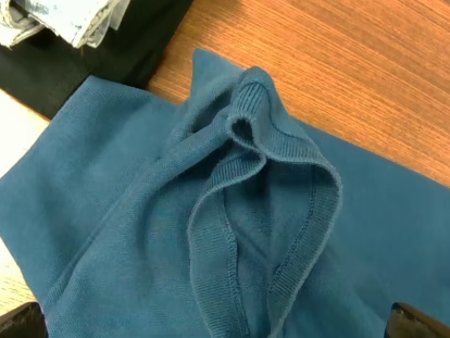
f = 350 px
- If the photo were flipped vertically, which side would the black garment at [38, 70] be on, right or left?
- Left.
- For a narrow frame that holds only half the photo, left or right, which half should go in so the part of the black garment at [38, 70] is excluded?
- Right.
